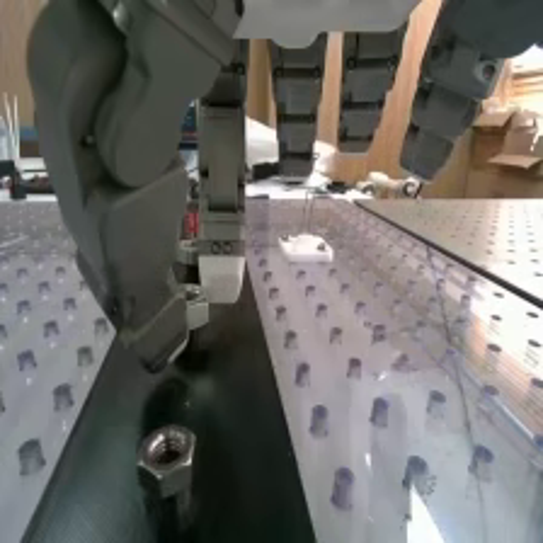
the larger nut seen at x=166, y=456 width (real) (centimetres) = 1.2
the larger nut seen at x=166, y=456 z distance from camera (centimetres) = 8.3
